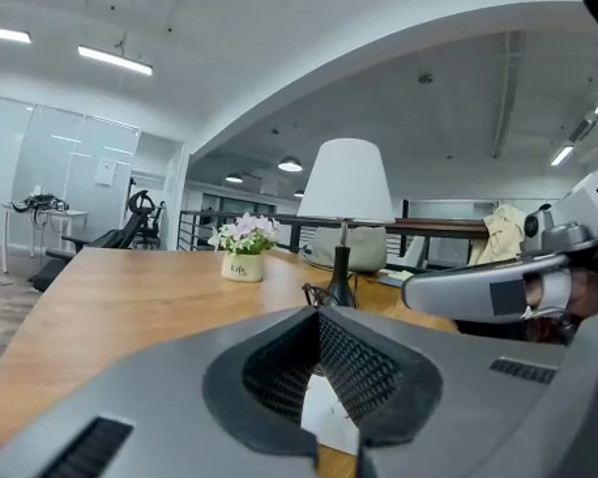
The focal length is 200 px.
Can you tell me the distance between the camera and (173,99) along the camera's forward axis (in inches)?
117.79

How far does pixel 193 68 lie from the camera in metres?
2.592

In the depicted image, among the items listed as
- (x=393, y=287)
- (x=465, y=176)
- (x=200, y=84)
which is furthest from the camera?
(x=465, y=176)

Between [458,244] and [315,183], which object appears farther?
[458,244]

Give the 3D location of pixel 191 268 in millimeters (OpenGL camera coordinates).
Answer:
(-351, -102, -621)

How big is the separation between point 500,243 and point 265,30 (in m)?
3.194

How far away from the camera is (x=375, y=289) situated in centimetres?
56.6

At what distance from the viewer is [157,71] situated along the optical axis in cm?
255.5

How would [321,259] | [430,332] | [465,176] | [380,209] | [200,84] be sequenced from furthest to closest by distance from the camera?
[465,176], [200,84], [321,259], [380,209], [430,332]

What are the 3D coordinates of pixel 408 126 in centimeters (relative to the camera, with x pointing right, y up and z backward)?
(206.9, 213.3, -304.1)

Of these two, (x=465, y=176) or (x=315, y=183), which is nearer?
(x=315, y=183)

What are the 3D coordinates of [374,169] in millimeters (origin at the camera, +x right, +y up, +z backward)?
(147, 136, -353)

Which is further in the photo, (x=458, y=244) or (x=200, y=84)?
(x=458, y=244)

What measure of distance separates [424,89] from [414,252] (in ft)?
14.498

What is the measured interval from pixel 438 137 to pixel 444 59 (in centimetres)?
207.7

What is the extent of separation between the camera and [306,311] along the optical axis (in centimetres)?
10.9

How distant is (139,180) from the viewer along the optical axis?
3.345 m

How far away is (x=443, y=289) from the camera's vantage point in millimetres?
97

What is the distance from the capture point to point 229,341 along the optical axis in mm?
73

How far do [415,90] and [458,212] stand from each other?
13.839ft

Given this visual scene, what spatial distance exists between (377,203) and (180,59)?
4240 mm

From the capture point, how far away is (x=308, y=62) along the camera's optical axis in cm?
127.1

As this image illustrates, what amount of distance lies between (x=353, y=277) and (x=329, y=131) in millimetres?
4002
